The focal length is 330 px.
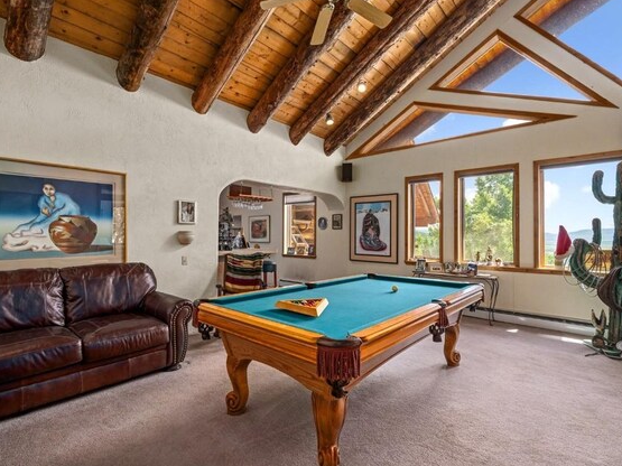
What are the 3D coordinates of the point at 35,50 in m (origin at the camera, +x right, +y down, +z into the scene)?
(-2.63, -1.74, 2.98)

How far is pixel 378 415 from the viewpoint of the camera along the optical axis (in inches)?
96.3

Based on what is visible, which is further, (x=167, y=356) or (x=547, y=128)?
(x=547, y=128)

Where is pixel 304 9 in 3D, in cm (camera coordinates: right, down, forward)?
(-9, -265, 383)

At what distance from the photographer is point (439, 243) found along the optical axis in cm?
576

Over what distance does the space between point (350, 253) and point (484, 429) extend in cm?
469

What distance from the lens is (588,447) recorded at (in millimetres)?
2144

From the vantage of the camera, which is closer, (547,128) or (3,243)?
(3,243)

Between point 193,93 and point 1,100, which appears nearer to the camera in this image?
point 1,100

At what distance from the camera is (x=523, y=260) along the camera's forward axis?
499 cm

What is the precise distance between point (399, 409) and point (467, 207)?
158 inches

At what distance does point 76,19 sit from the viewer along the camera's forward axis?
123 inches

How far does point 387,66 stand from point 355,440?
5.14 metres

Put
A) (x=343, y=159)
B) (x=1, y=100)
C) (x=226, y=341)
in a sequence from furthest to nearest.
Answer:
1. (x=343, y=159)
2. (x=1, y=100)
3. (x=226, y=341)

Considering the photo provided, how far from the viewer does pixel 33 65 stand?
3.08 metres

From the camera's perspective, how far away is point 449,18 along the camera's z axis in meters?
4.64

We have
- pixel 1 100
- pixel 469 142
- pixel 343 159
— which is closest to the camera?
pixel 1 100

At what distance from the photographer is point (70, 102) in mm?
3305

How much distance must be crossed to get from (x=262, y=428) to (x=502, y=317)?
172 inches

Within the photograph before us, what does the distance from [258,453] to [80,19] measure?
416 cm

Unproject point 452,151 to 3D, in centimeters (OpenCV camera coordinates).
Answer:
(237, -137, 558)

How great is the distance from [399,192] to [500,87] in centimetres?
220

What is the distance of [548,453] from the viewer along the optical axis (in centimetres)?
208
